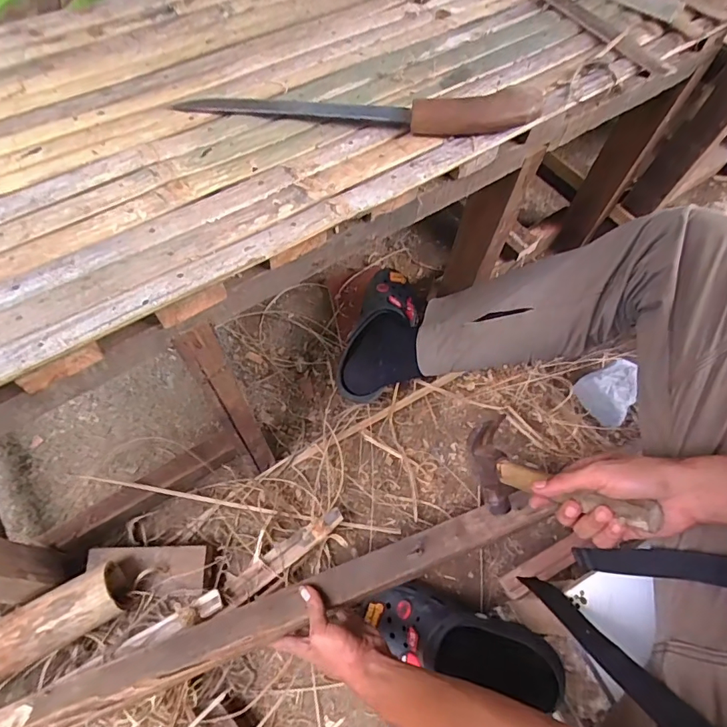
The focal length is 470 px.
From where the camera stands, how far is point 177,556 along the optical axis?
63.5 cm

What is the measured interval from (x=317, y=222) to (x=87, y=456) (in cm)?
60.0

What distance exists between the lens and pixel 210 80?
1.645ft

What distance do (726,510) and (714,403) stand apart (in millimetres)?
107

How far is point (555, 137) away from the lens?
55.0cm

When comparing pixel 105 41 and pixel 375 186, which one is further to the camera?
pixel 105 41

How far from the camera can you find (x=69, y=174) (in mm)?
418

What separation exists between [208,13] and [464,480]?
726mm

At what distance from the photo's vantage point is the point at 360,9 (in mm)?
589

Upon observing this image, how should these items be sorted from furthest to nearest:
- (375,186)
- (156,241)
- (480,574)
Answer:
1. (480,574)
2. (375,186)
3. (156,241)

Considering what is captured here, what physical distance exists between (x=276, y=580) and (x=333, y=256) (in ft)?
1.478

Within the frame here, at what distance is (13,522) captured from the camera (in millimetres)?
693

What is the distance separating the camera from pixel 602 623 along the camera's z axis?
46.0 centimetres

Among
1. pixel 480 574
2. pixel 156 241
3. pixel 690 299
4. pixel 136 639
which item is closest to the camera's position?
pixel 156 241

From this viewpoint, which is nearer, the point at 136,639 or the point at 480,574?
the point at 136,639

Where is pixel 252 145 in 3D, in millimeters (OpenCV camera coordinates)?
(-106, -210, 451)

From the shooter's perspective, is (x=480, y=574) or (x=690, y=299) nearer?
(x=690, y=299)

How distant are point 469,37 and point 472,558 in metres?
0.694

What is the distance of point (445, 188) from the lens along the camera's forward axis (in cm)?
48.0

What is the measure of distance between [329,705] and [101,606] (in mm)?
309

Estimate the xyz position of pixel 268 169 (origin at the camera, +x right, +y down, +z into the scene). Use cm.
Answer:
(-8.7, -17.9, 43.1)

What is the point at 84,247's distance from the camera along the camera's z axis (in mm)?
378

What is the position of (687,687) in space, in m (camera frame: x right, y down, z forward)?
(0.236, 0.236, 0.341)
